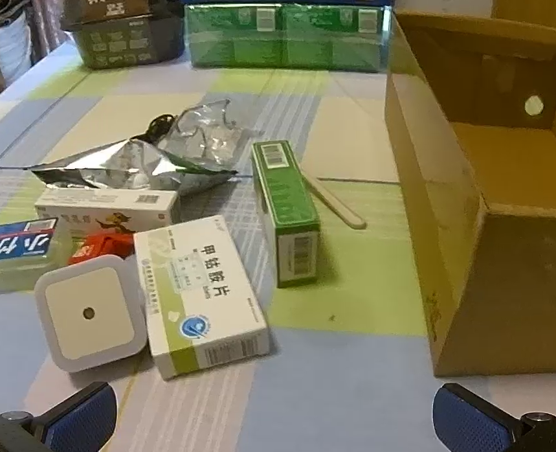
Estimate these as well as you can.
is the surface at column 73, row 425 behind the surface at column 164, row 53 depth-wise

Nope.

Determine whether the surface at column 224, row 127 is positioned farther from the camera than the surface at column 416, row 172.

Yep.

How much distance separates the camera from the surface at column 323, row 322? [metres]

0.318 metres.

